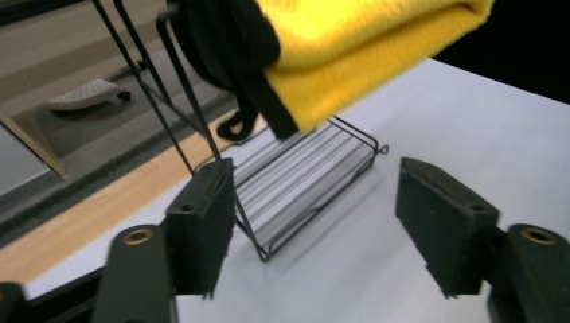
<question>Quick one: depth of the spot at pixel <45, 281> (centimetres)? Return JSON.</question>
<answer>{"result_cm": 32.7}</answer>
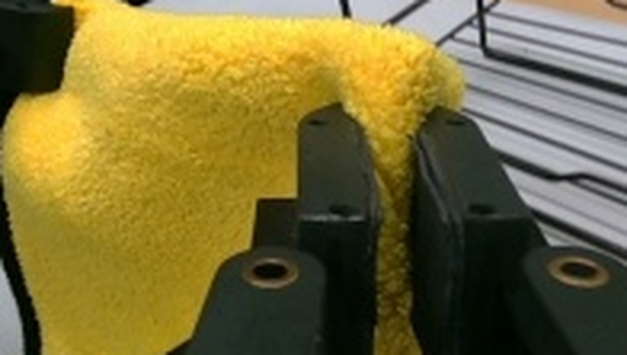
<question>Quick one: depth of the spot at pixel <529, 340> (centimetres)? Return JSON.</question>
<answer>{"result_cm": 6.8}</answer>
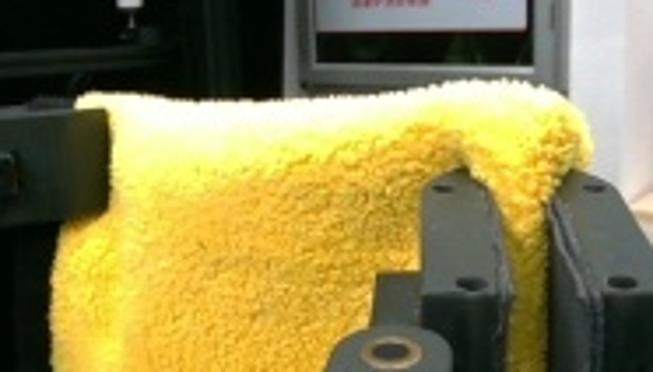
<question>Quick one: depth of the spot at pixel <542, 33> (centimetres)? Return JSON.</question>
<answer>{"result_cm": 129.2}</answer>
